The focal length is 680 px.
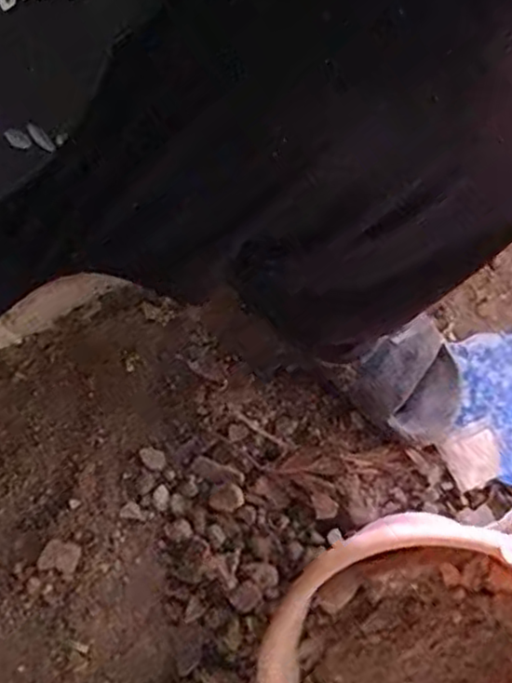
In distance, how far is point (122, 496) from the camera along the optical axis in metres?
0.739

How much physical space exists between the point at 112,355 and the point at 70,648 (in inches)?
12.09

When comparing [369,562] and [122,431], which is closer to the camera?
[369,562]

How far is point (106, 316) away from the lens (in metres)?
0.767

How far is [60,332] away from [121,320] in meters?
0.072

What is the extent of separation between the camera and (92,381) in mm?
765

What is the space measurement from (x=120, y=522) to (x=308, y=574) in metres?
0.266

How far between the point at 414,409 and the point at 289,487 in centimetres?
14.9

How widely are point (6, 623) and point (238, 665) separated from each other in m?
0.245

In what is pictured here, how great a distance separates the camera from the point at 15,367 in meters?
0.765

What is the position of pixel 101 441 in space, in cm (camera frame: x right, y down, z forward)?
(-17.2, 11.1, 75.5)

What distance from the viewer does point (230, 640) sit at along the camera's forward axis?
0.705 metres

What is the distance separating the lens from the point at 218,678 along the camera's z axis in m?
0.695

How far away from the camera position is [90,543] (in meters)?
0.729

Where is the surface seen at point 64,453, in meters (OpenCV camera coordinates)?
(-0.212, 0.124, 0.752)

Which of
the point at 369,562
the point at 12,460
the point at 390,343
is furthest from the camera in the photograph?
the point at 12,460

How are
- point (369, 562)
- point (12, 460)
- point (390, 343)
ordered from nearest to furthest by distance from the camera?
point (369, 562)
point (390, 343)
point (12, 460)

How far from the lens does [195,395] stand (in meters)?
0.747

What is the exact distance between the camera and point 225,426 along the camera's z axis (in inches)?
28.89

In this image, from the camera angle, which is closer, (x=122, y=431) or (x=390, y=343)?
(x=390, y=343)

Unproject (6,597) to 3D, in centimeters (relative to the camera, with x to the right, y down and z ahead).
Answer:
(-26.2, 26.9, 71.3)

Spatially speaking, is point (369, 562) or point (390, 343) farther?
point (390, 343)

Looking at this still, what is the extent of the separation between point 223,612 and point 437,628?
0.242 m
